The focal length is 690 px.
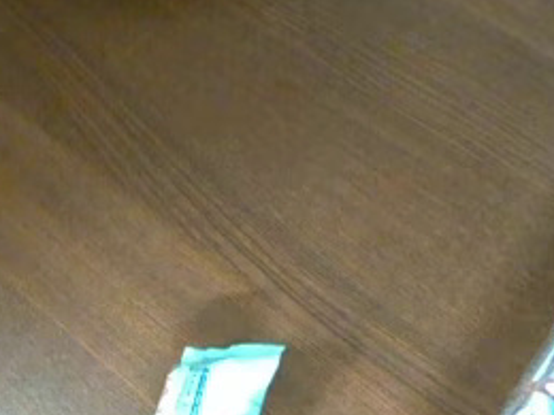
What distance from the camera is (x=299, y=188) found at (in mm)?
497

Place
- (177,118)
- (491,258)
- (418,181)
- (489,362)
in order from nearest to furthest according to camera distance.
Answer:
1. (489,362)
2. (491,258)
3. (418,181)
4. (177,118)

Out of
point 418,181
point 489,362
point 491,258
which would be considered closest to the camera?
point 489,362

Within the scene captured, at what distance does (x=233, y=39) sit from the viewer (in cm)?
56.0

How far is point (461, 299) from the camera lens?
0.450m

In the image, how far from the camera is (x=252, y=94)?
53.5 cm

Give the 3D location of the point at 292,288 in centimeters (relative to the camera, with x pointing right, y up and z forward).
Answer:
(1.1, -5.5, 46.7)

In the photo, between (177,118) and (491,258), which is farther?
(177,118)

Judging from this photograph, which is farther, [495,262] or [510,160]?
[510,160]

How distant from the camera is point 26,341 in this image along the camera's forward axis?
1.559 ft

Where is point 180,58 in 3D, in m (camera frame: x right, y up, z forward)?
(-0.076, 0.119, 0.558)

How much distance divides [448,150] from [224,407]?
0.241m

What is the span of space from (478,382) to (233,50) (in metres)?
0.312

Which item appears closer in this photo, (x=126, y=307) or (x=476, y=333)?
(x=476, y=333)

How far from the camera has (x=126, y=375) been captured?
0.457 metres

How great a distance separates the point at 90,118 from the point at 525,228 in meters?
0.334

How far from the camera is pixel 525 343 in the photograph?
0.433m

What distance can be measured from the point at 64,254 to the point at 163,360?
10.9cm

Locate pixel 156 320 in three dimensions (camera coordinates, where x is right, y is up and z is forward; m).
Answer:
(-0.080, -0.076, 0.470)

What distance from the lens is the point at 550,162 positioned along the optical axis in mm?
482

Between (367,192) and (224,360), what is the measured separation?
0.528 feet

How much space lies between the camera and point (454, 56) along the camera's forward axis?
52.8cm

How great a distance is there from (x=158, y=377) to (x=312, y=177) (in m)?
0.174
